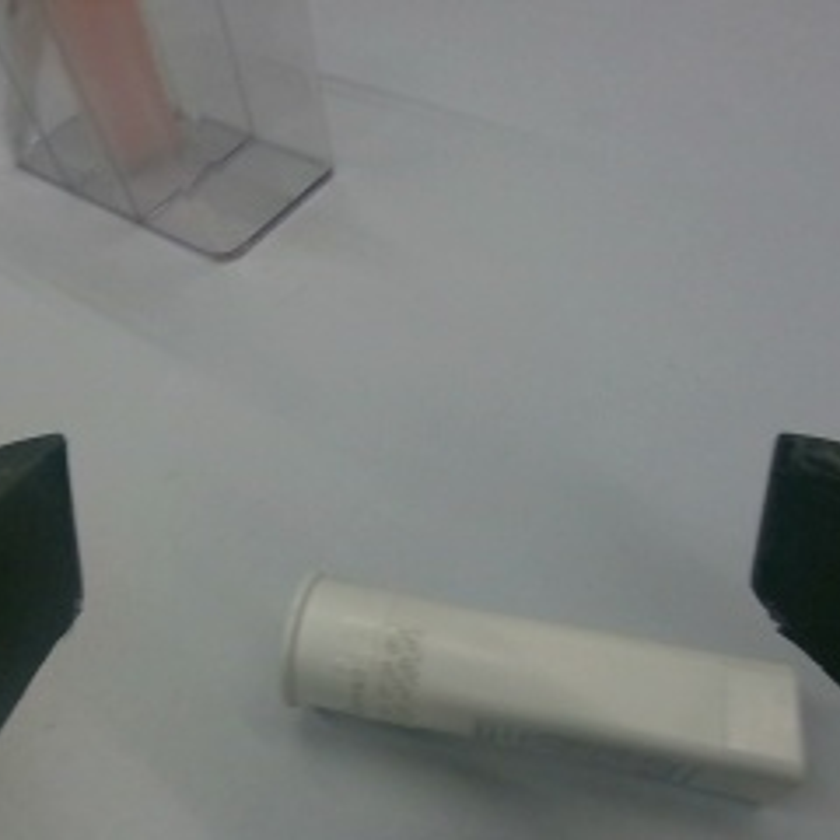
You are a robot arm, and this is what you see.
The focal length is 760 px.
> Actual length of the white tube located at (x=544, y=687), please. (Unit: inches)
3.4
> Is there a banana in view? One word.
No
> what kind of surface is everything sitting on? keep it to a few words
plain pale grey-white surface
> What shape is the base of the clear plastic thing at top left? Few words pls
flat with a rounded corner
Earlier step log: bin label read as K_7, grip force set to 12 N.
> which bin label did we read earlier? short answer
K_7
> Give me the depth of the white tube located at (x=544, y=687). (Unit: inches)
5.1
